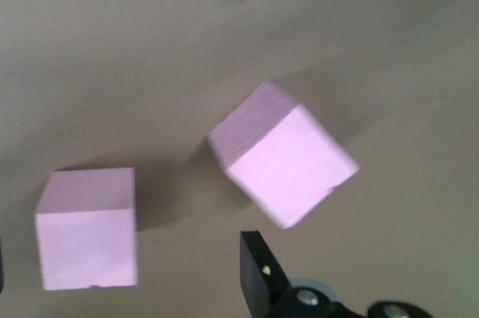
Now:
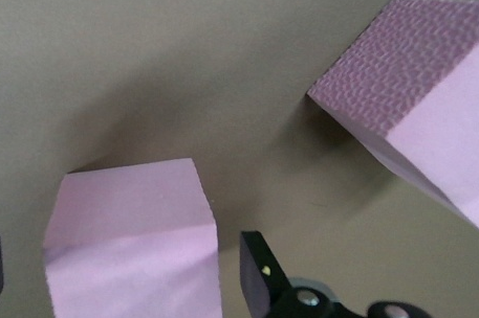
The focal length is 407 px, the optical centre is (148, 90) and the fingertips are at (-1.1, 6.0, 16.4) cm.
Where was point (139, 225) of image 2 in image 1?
[92, 207]
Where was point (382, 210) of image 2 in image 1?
[255, 210]
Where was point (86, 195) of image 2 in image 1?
[64, 186]
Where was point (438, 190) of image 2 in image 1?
[263, 200]
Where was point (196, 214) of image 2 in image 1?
[124, 202]
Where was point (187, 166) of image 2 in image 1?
[127, 173]
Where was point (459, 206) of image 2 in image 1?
[272, 209]
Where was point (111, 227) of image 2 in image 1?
[76, 207]
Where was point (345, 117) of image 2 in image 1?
[219, 153]
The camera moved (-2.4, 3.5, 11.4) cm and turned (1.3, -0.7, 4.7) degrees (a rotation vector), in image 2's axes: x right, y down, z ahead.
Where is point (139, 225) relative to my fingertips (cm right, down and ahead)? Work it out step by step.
In image 1: (92, 207)
Lens distortion: small, but the point shifts too little to triangulate reliably
Depth by eye ≈ 14.3 cm
Right of the camera = (x - centre x) · depth / focal length = (139 - 148) · 14.3 / 407 = -0.3 cm
Down from the camera = (y - centre y) · depth / focal length = (225 - 90) · 14.3 / 407 = 4.7 cm
From the fingertips = (right, down, depth) - fingertips = (-0.3, 4.7, 14.3) - (-1.1, 6.0, 16.4) = (0.8, -1.3, -2.1) cm
Between the fingers? maybe
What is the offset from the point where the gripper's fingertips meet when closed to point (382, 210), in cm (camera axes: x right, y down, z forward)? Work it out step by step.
In image 1: (255, 210)
Lens distortion: small
With the camera's turn undone = (255, 210) rotated by (-1.3, 0.7, -4.7) degrees = (271, 211)
Disparity in x = 271 - 382 = -111 px
Pixels from centre = 271 - 148 = 123 px
Depth = (focal length · move right - pixels from centre · move ahead) / disparity = (407 · (-2.4) - 123 · 11.4) / (-111) = (-976.8 - 1402.2) / (-111) = -2379 / (-111) = 21.4 cm
Right of the camera = (x - centre x) · depth / focal length = (382 - 148) · 21.4 / 407 = 12.3 cm
Down from the camera = (y - centre y) · depth / focal length = (210 - 90) · 21.4 / 407 = 6.3 cm
From the fingertips = (right, down, depth) - fingertips = (12.3, 6.3, 21.4) - (-1.1, 6.0, 16.4) = (13.4, 0.3, 5.0) cm
Between the fingers? no
